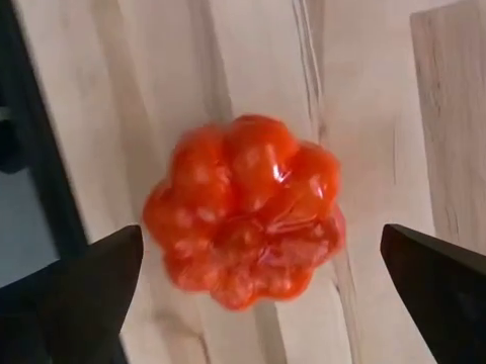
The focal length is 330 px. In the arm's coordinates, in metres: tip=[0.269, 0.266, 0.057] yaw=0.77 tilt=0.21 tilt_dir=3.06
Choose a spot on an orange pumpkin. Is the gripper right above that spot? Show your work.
Orange pumpkin: at (246, 206)
Where the gripper would land: (269, 232)
Gap right in the picture ≈ -0.009 m
Gap up in the picture ≈ 0.008 m
Picture right, in the arm's axes = (cos(yaw), sin(yaw)) = (cos(0.77), sin(0.77)) = (0.718, 0.696)
Picture up, in the arm's axes = (-sin(yaw), cos(yaw)) = (-0.696, 0.718)
Move = gap right × picture right + gap up × picture up = -0.009 × (0.718, 0.696) + 0.008 × (-0.696, 0.718) = (-0.012, -0.001) m
New position = tip + move = (0.269, 0.266) + (-0.012, -0.001) = (0.257, 0.265) m
Length of the move = √((-0.012)² + (-0.001)²) = 0.012 m
Lined up (within 0.02 m)? 0.012 < 0.02, so yes
